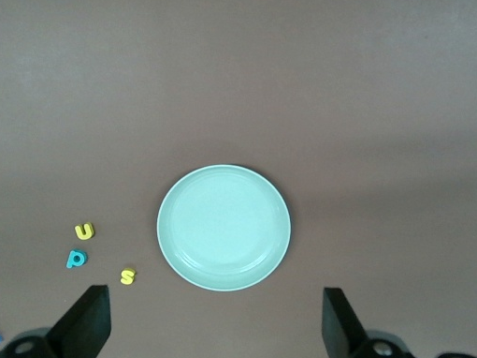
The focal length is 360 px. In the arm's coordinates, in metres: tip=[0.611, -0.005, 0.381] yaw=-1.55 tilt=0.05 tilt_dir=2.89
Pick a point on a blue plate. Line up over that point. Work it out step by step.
Blue plate: pixel (224, 227)
Spot straight below the gripper: (237, 161)
Error right in the image ~ -0.022 m
Error up in the image ~ -0.103 m
Image right, in the arm's axes = (cos(yaw), sin(yaw)) = (cos(-1.55), sin(-1.55)) = (0.021, -1.000)
Image up, in the arm's axes = (-sin(yaw), cos(yaw)) = (1.000, 0.021)
Move = error right * image right + error up * image up = -0.022 * (0.021, -1.000) + (-0.103) * (1.000, 0.021) = (-0.103, 0.020) m
Goal = tip + move = (0.611, -0.005) + (-0.103, 0.020) = (0.508, 0.015) m
Distance to move = sqrt((-0.103)**2 + 0.020**2) = 0.105 m
Lined up before moving (within 0.02 m)? 0.105 >= 0.02, so no
